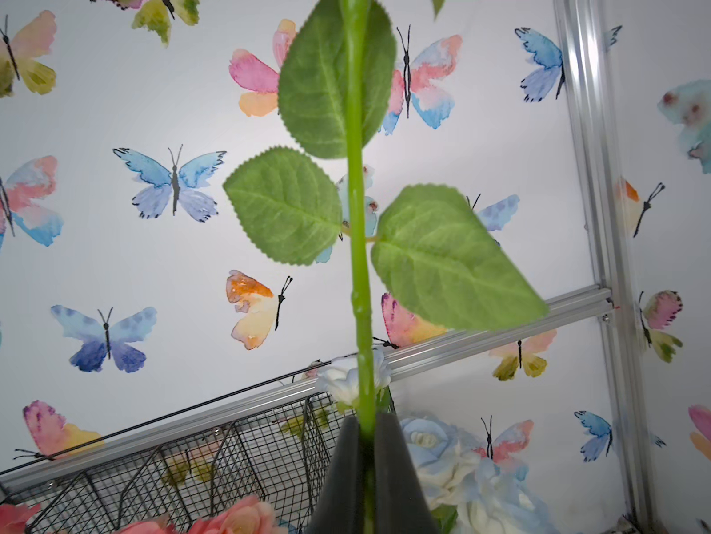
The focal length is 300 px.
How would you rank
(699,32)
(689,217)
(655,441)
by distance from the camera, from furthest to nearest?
(655,441) > (689,217) > (699,32)

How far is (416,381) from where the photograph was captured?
468 mm

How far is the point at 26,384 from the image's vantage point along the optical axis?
444 millimetres

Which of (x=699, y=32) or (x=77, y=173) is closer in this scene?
(x=699, y=32)

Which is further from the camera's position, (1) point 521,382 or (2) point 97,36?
(1) point 521,382

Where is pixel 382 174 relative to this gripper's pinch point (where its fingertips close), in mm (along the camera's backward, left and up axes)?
(-324, -36, 171)

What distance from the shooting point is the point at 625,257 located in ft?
1.39

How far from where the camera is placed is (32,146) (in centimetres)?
38.9

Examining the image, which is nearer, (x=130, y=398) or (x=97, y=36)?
(x=97, y=36)

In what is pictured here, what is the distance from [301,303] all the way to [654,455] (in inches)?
23.98

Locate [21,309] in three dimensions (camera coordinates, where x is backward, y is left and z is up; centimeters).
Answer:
(-42.6, 46.6, -5.5)

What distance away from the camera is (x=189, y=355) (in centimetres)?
45.5

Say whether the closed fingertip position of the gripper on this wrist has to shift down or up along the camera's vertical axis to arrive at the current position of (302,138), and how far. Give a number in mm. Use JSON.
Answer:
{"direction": "up", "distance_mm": 85}

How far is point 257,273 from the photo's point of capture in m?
0.44

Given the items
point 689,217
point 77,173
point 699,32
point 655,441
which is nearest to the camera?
point 699,32

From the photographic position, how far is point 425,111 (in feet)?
1.34

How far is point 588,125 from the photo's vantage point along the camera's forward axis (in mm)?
414

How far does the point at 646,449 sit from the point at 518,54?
60.7cm

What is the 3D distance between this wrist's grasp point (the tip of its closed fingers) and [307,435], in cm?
41.7

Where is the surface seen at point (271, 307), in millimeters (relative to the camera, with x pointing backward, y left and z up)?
(-449, 124, -56)

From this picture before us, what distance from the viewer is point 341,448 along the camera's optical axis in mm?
79

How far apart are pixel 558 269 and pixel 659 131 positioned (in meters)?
0.20

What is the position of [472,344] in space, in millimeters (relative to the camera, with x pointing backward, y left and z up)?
(-439, -174, -107)

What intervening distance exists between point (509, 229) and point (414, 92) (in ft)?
0.76

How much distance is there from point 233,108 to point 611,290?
0.58m

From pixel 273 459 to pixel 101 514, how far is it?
271 mm

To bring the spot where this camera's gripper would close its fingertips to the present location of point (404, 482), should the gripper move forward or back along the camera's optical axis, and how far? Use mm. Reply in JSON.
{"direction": "back", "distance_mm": 29}
